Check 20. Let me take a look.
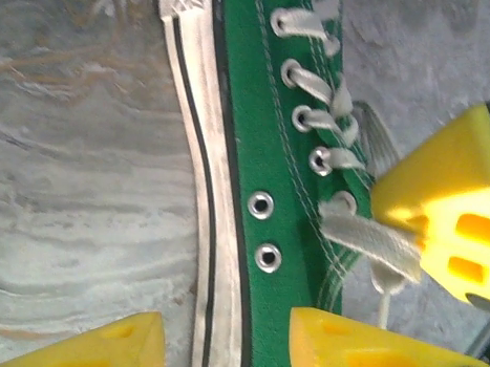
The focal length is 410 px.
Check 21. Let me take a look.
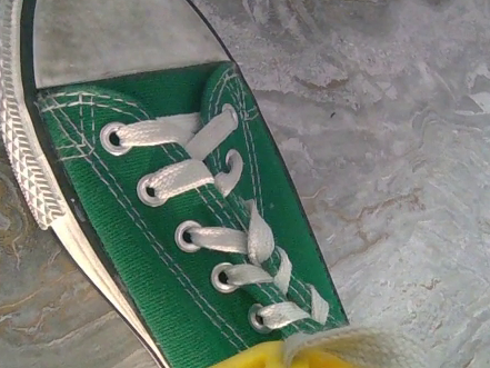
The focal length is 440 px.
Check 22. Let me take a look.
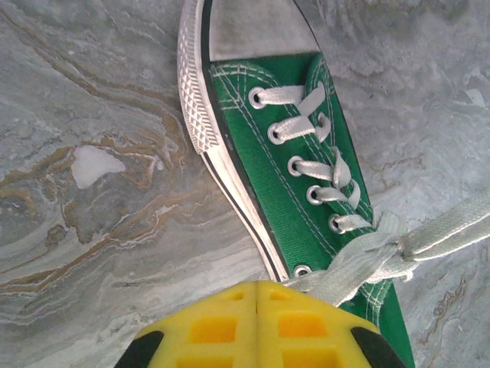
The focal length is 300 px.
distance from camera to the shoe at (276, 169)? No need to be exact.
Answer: Roughly 14cm.
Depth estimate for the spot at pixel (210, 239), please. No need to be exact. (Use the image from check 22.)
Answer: I'd estimate 15cm.
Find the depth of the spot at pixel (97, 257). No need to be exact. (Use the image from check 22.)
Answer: Close to 13cm.
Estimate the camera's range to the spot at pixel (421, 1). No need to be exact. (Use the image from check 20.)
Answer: 32cm, roughly.
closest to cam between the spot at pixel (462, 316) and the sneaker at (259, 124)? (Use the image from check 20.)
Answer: It looks like the sneaker at (259, 124) is nearer.
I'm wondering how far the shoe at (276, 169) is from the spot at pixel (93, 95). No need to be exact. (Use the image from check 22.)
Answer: That's roughly 9cm.
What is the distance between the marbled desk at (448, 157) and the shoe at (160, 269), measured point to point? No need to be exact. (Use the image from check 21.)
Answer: My estimate is 22cm.
